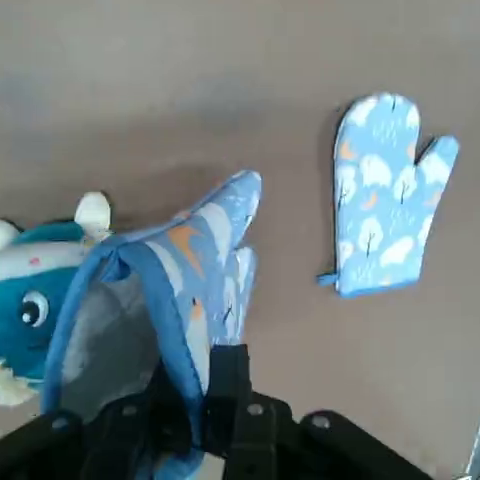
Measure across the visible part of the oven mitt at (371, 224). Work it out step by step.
True span ~ 25.7 cm
Endpoints: (349, 296), (410, 101)
Span in pixels = sqrt((410 - 349)**2 + (296 - 101)**2) = 204 px
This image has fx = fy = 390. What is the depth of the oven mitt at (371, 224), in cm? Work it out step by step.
Depth = focal length * true span / span in pixels = 390 * 25.7 / 204 = 49.1 cm
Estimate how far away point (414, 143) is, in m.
0.469
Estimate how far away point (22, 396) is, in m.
0.282
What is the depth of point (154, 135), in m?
0.411
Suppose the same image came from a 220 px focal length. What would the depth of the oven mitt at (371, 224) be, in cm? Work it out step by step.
Depth = focal length * true span / span in pixels = 220 * 25.7 / 204 = 27.7 cm
